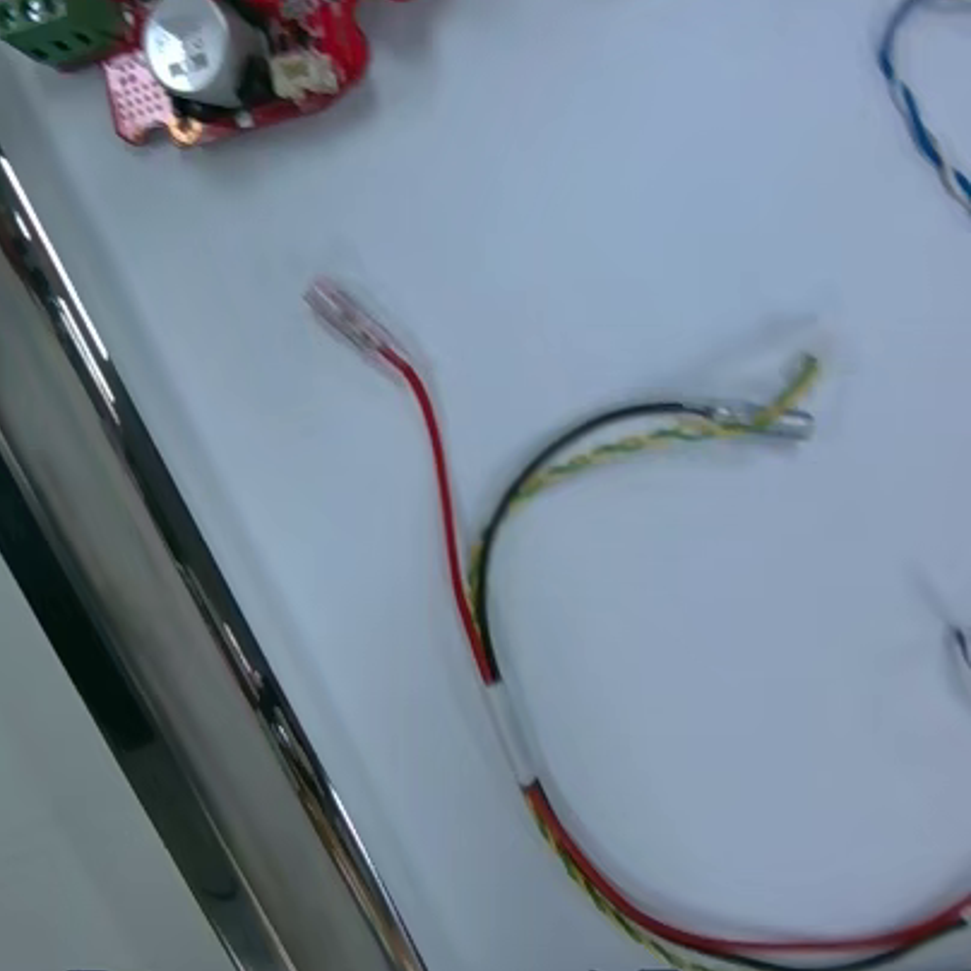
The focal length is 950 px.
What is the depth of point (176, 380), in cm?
18.8
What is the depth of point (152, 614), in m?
0.182
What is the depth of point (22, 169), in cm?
18.3
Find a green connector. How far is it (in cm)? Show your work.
Pixel: (56, 20)
Endpoints: (4, 38), (128, 7)
Size in pixels = √((128 − 4)² + (38 − 7)²) = 128 px
True size ≈ 2.2 cm
Depth = focal length × true size ÷ size in pixels = 950 × 2.2 ÷ 128 = 16.3 cm
